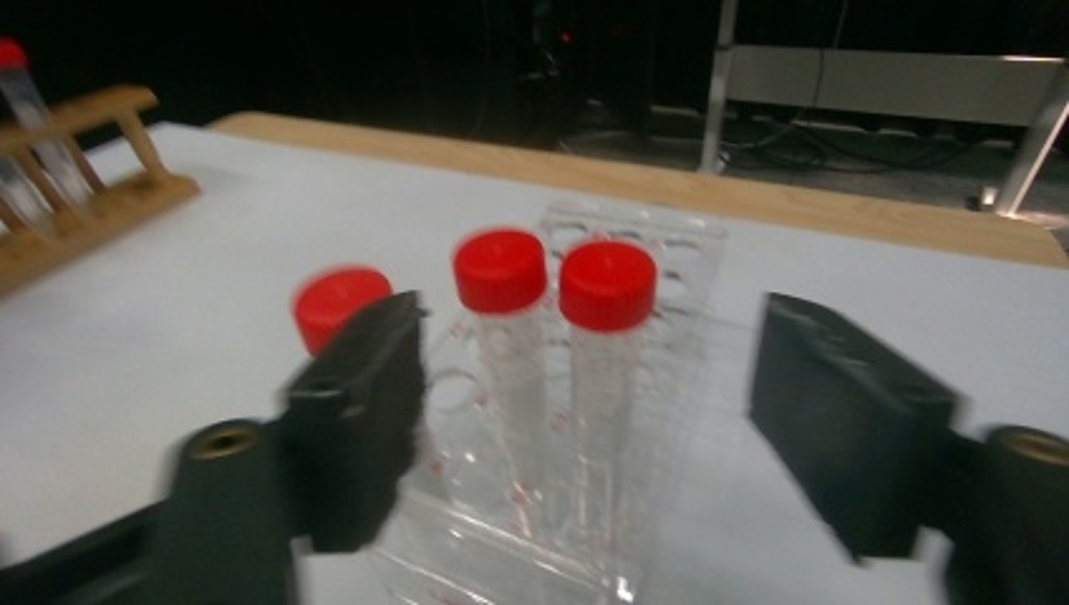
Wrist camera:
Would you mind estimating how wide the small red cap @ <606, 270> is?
1.9 cm.
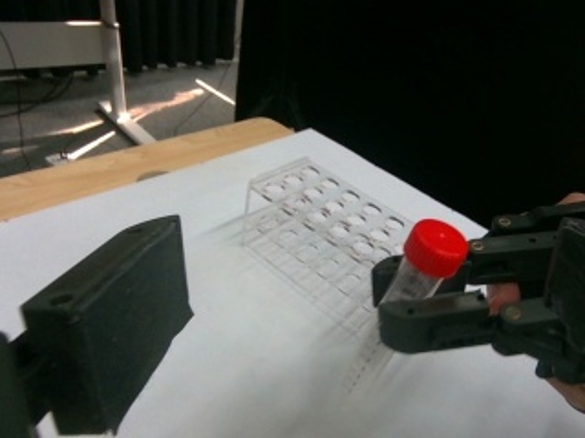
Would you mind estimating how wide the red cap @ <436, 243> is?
1.9 cm.
